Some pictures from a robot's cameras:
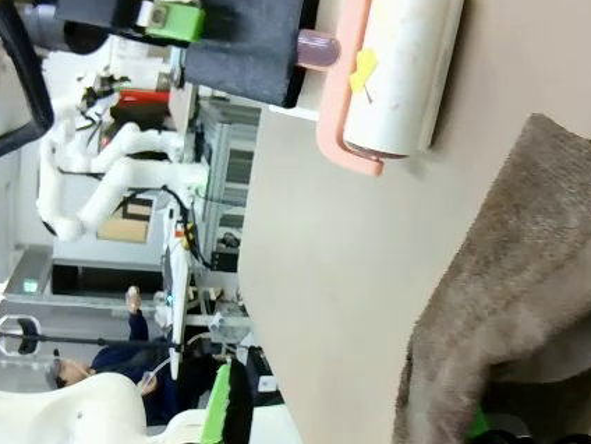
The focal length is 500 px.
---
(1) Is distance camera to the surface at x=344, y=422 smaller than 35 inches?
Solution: yes
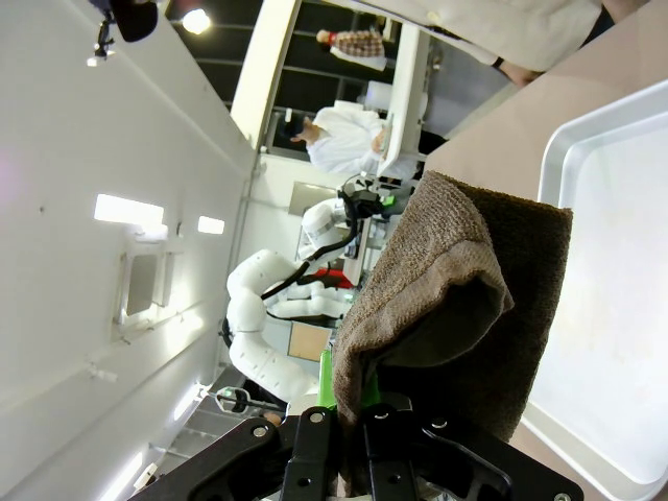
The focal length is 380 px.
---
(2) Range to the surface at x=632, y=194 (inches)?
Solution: approx. 11.5 inches
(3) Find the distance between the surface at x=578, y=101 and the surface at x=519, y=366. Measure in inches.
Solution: approx. 17.3 inches
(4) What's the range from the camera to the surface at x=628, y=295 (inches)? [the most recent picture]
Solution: approx. 11.0 inches
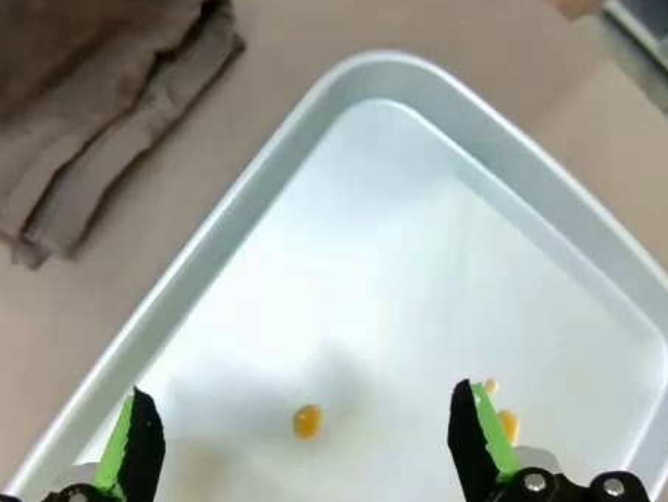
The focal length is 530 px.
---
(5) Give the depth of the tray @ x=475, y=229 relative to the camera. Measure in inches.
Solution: approx. 10.9 inches
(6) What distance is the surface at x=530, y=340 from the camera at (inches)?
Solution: approx. 10.9 inches
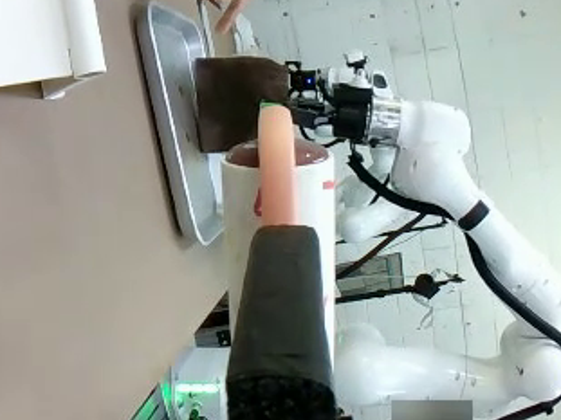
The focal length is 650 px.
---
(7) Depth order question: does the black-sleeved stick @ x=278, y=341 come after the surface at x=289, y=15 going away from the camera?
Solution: no
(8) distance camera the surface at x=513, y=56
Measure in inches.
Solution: approx. 147.5 inches
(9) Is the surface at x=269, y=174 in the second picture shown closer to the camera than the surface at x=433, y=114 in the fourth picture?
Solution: no
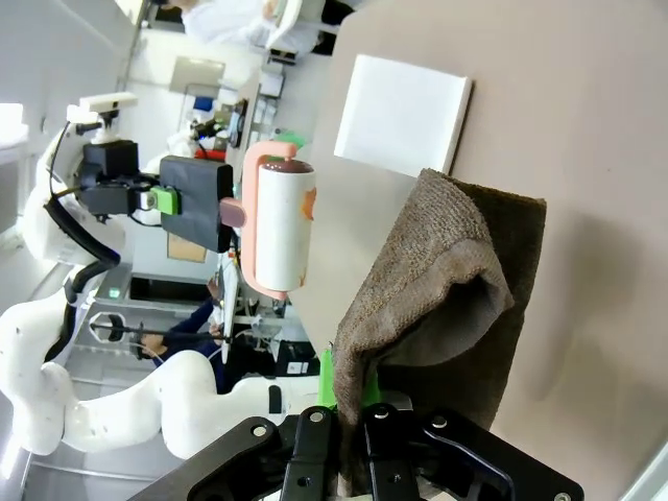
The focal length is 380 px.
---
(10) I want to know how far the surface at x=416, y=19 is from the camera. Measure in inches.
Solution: approx. 16.4 inches
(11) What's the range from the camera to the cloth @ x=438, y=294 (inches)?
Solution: approx. 3.5 inches
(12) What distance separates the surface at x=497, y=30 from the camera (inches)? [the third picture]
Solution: approx. 12.0 inches
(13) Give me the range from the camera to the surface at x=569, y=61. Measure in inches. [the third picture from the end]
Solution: approx. 12.4 inches
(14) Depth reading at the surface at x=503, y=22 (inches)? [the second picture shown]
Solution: approx. 19.7 inches
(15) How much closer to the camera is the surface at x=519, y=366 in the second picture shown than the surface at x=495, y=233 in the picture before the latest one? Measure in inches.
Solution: 35.1 inches
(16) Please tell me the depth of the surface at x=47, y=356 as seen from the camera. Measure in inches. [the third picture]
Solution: approx. 8.8 inches
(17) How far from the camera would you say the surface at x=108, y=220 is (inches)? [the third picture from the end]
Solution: approx. 9.4 inches
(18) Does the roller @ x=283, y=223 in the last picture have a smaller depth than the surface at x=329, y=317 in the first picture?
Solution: yes
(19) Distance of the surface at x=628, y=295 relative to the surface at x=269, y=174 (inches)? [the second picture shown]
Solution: approx. 245.4 inches
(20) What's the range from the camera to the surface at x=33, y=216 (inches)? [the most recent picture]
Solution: approx. 15.4 inches
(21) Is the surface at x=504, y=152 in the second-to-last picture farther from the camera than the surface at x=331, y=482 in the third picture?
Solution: yes
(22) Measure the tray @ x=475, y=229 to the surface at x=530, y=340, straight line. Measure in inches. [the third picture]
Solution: approx. 2.6 inches
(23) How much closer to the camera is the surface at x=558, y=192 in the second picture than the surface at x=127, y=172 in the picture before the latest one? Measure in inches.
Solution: 12.9 inches
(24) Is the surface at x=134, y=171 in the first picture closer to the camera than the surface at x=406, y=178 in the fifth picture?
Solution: no
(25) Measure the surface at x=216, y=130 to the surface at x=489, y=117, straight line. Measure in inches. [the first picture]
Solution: approx. 74.5 inches
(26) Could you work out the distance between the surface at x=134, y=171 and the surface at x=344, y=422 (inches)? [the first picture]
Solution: approx. 69.5 inches
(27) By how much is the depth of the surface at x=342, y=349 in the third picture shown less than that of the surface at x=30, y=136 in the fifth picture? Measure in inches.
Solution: 79.9 inches
